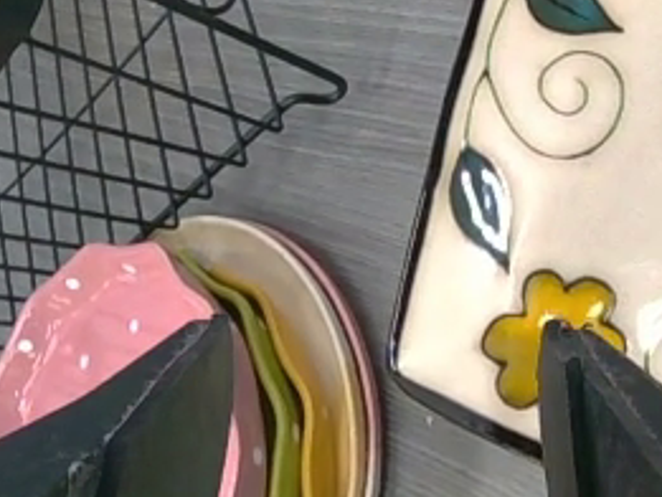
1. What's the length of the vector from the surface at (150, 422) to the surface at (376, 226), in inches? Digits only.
12.6
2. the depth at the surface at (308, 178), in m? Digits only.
0.453
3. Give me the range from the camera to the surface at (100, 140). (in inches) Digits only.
22.3
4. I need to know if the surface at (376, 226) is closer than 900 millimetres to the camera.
yes
